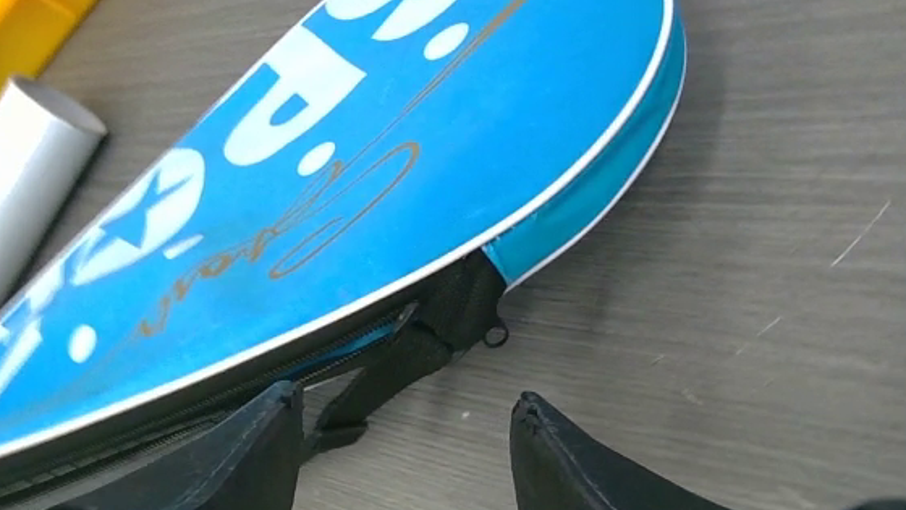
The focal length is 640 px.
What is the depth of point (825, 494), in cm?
21.5
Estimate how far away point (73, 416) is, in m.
0.216
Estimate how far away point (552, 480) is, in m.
0.103
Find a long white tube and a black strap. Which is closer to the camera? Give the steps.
Long white tube: at (26, 161), depth ≈ 42.9 cm
Black strap: at (453, 316), depth ≈ 19.9 cm
Compare the depths: 19.9 < 42.9
Closer to the camera: black strap
